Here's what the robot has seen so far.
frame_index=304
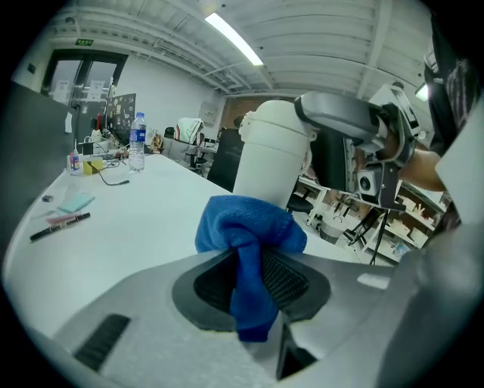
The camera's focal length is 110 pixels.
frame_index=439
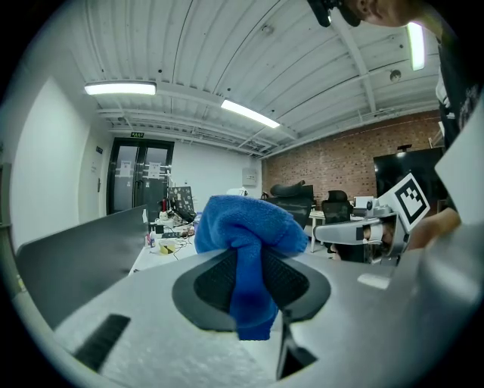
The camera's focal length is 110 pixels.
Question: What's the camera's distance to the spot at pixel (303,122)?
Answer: Its depth is about 2.48m.

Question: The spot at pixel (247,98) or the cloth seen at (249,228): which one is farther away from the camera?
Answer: The spot at pixel (247,98) sits farther back.

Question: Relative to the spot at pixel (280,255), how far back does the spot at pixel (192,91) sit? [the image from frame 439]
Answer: About 1.40m.

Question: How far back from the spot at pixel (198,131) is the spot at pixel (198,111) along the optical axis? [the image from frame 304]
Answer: 1.32m behind.

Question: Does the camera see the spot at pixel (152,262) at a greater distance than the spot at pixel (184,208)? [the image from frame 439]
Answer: No

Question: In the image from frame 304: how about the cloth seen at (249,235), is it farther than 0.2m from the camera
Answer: No

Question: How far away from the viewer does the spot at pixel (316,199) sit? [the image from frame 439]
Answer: Around 2.57m.

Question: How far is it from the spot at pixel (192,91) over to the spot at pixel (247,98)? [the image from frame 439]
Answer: Somewhere around 1.02m.

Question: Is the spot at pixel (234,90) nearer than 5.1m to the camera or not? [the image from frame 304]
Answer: Yes

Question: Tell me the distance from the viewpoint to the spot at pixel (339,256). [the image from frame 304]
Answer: Around 0.24m.

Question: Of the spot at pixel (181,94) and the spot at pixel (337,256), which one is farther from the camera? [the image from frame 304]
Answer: The spot at pixel (181,94), by depth.

